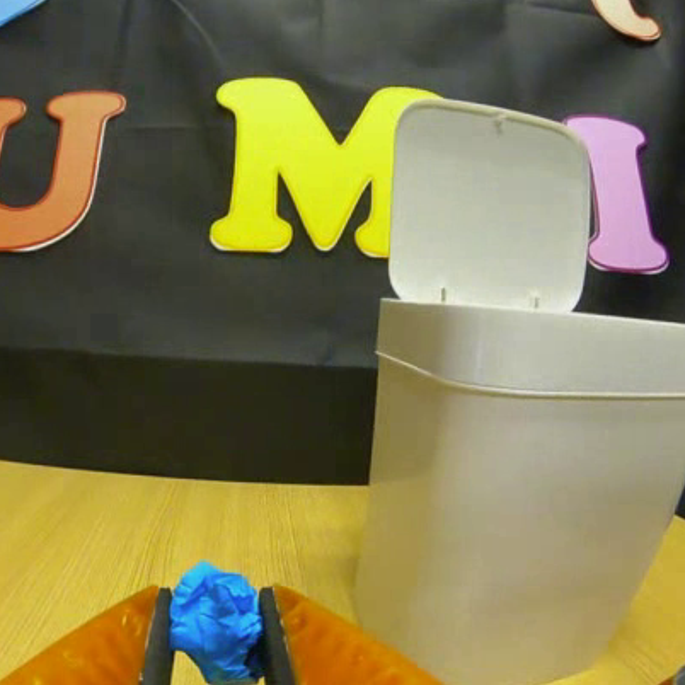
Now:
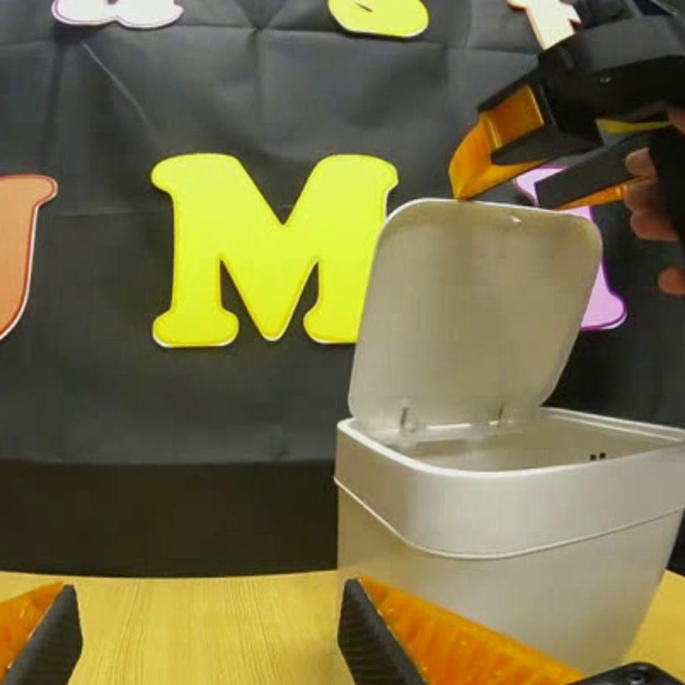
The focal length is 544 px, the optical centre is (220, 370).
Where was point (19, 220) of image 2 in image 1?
[88, 131]
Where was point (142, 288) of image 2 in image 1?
[201, 196]
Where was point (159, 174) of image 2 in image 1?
[223, 94]
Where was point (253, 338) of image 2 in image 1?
[305, 247]
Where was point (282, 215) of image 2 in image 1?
[339, 136]
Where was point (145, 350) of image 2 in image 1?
[202, 252]
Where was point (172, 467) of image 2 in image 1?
[219, 366]
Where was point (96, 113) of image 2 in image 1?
[165, 40]
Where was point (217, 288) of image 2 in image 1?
[273, 198]
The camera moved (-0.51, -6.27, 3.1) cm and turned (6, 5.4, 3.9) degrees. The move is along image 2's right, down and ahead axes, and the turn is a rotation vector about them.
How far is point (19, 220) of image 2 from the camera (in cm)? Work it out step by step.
In image 1: (88, 131)
Lens distortion: too large to triangulate
Depth by eye ≈ 62.7 cm
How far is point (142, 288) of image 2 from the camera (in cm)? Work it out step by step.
In image 1: (201, 196)
Lens distortion: too large to triangulate
Depth by eye ≈ 63.5 cm
